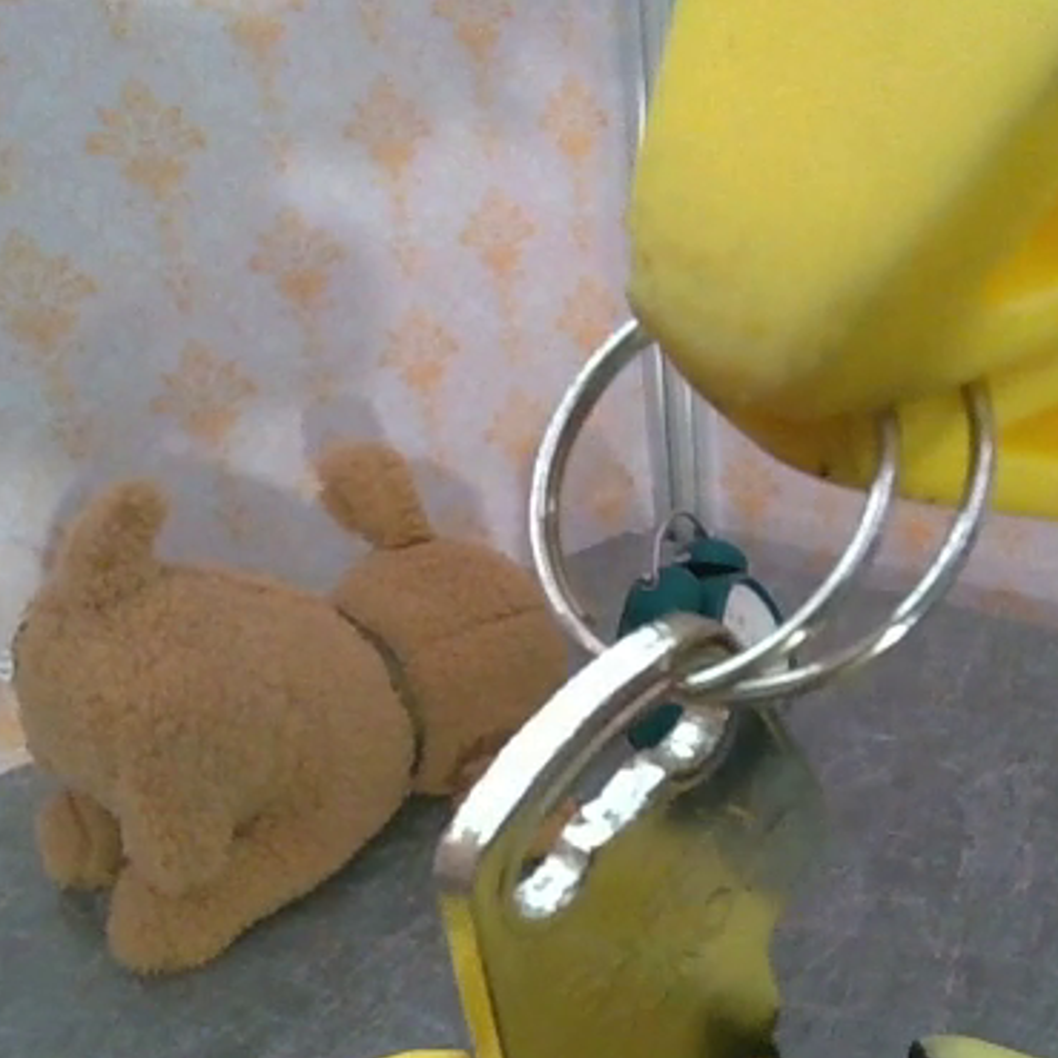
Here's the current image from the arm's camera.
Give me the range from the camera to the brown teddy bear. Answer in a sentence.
The brown teddy bear sits 0.388 m from the camera.
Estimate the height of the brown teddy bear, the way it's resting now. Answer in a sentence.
The brown teddy bear stands 0.154 m high.
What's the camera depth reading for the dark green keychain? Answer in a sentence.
The dark green keychain sits 0.516 m from the camera.
